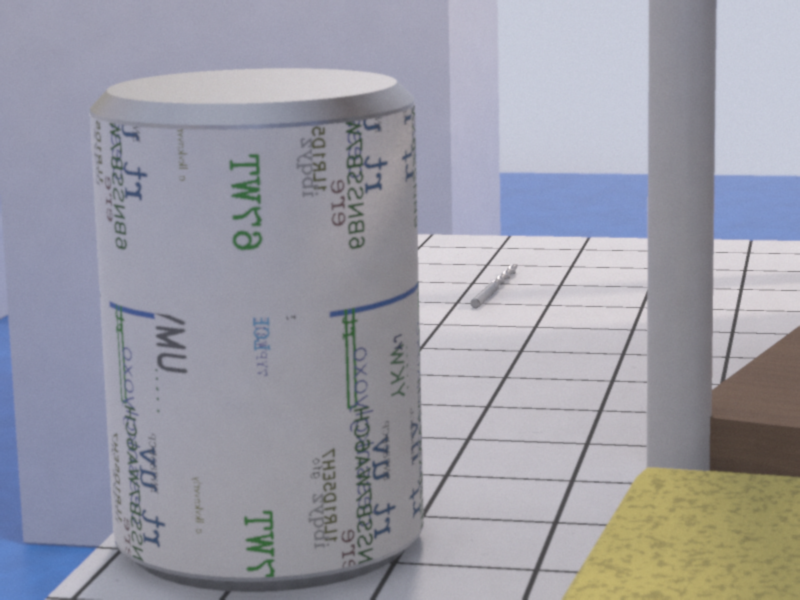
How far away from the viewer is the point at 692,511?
394 mm

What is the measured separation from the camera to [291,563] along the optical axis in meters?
0.45

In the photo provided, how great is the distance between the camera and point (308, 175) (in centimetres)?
43.4

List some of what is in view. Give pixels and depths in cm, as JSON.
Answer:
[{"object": "can", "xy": [260, 324], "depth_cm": 43.8}]

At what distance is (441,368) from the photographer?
2.112 ft

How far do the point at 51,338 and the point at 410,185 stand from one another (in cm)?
197.8

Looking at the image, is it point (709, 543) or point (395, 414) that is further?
point (395, 414)

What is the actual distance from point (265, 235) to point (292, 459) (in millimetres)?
50

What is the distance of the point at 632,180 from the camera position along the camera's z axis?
4924 millimetres

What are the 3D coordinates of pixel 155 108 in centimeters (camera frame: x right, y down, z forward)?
(-5.2, -4.1, 43.6)

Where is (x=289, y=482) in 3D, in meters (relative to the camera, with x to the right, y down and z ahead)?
(-0.024, 0.040, 0.447)

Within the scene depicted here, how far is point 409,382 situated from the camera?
0.47m

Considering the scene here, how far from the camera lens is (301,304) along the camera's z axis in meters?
0.44

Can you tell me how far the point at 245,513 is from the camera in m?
0.45

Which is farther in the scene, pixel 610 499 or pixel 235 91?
pixel 610 499

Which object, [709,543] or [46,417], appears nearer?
[709,543]

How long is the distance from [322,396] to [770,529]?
0.11m

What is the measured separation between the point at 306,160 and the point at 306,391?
0.05 meters
